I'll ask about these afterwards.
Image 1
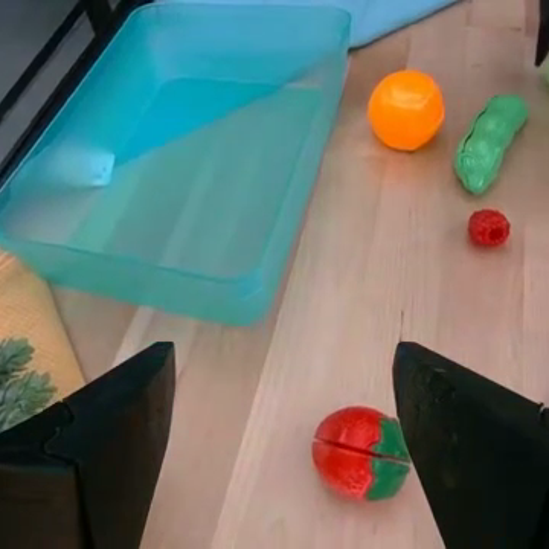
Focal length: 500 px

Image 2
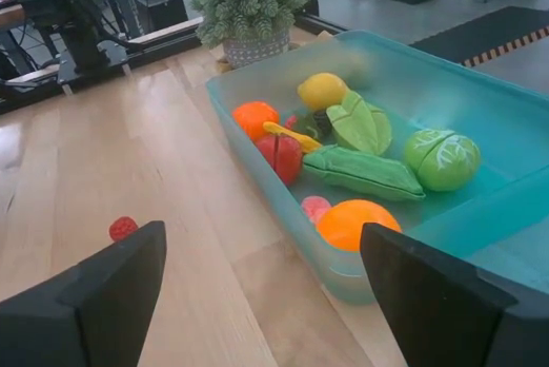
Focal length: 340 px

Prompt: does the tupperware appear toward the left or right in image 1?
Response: left

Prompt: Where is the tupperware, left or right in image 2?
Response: right

